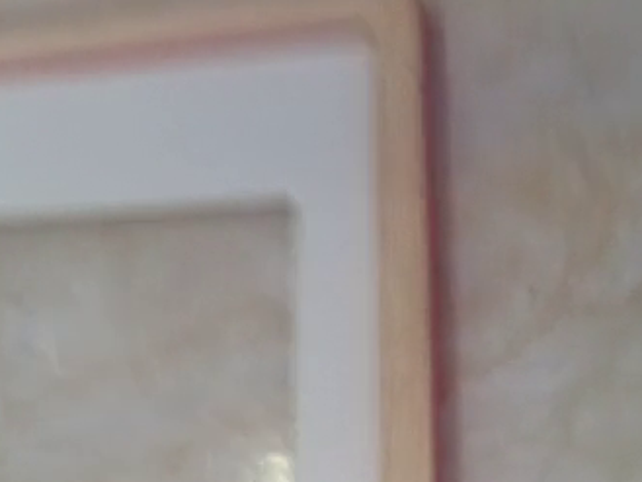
need distance the point at (451, 436) to the point at (348, 295)
Report lengths in cm. Reply in plain English.
=> ~5.0 cm
Of the point at (451, 436) and the point at (24, 256), which has the smaller depth? Reply in plain English.
=> It's the point at (451, 436).
Calculate the distance from the point at (246, 440) to the point at (252, 73). Report lengths in cm. Reply in plain English.
=> Approximately 11.7 cm.
